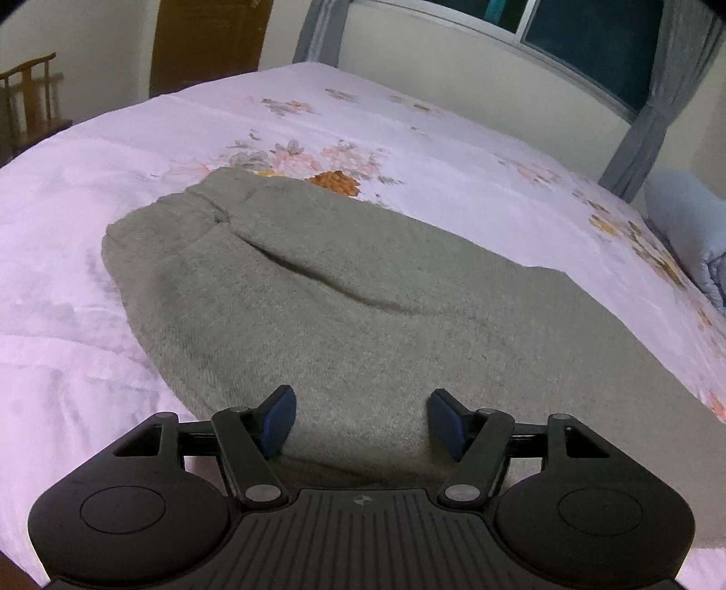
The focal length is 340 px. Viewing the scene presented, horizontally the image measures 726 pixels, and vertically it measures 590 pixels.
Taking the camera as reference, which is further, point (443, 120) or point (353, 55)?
point (353, 55)

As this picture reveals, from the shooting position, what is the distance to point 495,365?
0.663 ft

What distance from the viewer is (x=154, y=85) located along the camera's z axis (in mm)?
1452

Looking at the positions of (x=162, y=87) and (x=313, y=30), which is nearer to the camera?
(x=313, y=30)

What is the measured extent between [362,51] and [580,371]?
1.704 m

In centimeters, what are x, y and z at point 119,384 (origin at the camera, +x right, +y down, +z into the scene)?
(-12.1, 3.4, 13.4)

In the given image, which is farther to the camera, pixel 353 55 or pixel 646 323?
pixel 353 55

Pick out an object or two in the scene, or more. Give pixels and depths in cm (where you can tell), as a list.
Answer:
- brown door (209, 41)
- rolled light-blue blanket (681, 226)
- wooden chair (27, 100)
- pink floral bedsheet (135, 150): 29.6 cm

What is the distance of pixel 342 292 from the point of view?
20.7cm

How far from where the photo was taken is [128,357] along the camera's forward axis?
0.146 metres

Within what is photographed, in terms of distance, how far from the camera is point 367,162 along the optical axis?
1.347 feet

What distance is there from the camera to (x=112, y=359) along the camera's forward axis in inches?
5.55

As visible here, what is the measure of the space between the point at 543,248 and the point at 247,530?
1.383 feet

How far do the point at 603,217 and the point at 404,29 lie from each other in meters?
1.301

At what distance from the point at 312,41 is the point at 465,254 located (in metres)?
1.512

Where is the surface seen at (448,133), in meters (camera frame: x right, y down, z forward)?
(0.197, -0.423, 0.690)

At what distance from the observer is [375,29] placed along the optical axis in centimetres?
120.1

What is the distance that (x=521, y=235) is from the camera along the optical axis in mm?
379
